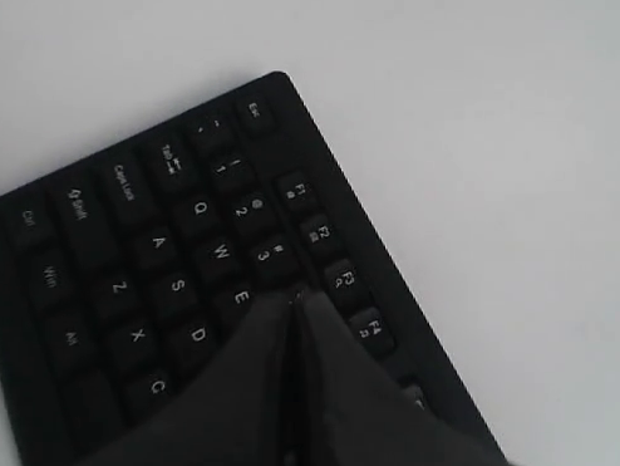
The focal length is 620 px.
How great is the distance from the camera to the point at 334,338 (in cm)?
9.7

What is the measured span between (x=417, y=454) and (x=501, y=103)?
225 millimetres

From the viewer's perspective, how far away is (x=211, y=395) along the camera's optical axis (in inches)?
3.10

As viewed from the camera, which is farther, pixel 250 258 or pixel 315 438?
pixel 250 258

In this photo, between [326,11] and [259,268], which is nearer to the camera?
[259,268]

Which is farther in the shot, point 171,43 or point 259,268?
point 171,43

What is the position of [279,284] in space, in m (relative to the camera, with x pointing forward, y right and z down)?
(0.222, -0.011, 0.018)

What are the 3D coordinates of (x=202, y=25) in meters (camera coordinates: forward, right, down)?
(0.269, -0.048, -0.092)

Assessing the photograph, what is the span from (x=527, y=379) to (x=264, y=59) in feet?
0.541

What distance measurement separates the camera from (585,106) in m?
0.267

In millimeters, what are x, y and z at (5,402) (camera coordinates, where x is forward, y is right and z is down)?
(220, -107, 60)

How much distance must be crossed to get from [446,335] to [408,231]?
4.2 cm

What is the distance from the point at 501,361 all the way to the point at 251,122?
12.9 centimetres

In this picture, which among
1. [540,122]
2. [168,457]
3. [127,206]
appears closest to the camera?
[168,457]

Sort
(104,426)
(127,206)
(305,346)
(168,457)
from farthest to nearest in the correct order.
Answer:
(127,206) > (104,426) > (305,346) > (168,457)

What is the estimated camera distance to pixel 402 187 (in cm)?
25.1

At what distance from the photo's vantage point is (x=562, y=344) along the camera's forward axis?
0.237m

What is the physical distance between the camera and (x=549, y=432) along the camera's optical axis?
227mm

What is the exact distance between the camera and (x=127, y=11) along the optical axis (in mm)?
270

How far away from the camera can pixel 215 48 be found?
26.6 centimetres

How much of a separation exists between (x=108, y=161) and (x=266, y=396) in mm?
180

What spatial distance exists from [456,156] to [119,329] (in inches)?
5.81

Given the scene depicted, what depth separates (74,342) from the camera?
0.710 feet
